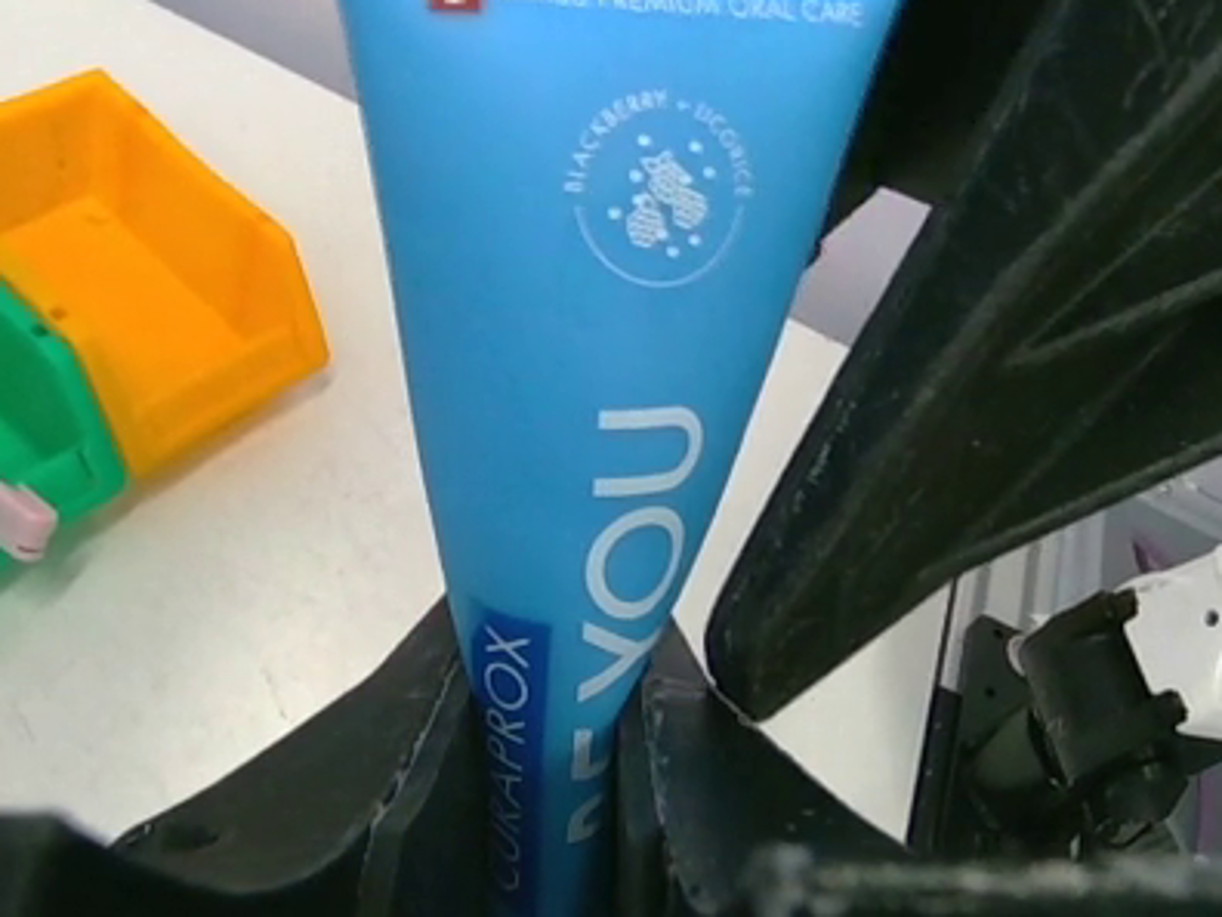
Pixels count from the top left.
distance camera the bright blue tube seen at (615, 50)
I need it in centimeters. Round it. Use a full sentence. The bright blue tube seen at (615, 50) sits 8 centimeters from the camera.
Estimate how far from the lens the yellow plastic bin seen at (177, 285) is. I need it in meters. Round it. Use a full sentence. From where the picture was taken, the yellow plastic bin seen at (177, 285) is about 0.63 meters away.
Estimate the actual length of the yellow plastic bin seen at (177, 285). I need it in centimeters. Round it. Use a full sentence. Lengthwise, the yellow plastic bin seen at (177, 285) comes in at around 18 centimeters.
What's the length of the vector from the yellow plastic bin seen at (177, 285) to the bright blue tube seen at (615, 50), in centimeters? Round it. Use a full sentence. The segment joining the yellow plastic bin seen at (177, 285) and the bright blue tube seen at (615, 50) has a length of 60 centimeters.
